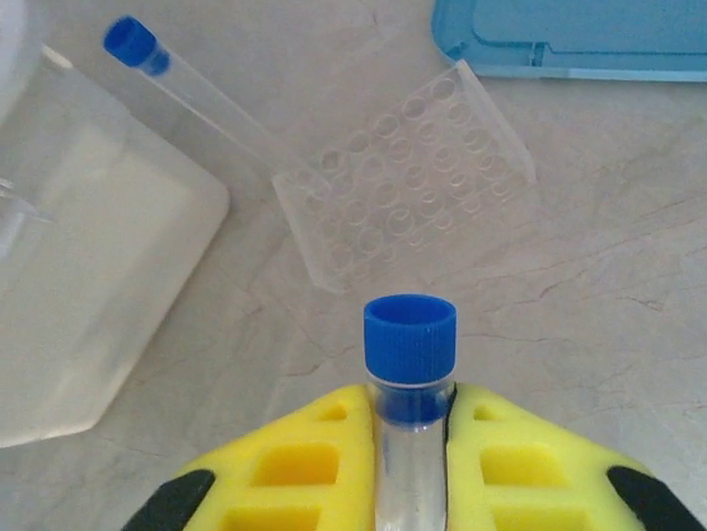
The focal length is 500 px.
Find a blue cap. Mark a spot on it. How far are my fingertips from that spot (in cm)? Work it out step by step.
Where the fingertips would meet: at (408, 415), depth ≈ 9.3 cm
Blue cap: at (410, 346), depth ≈ 7.9 cm
Ahead = object depth − fingertip depth = 7.9 − 9.3 = -1.4 cm
Right of the fingertips ≈ 0.0 cm
Down from the fingertips ≈ -1.6 cm
Straight-line distance = √(ahead² + right² + down²) = √((-1.4)² + 0.0² + (-1.6)²) = 2.1 cm
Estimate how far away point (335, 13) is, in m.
0.370
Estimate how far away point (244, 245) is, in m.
0.332
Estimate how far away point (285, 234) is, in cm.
32.5
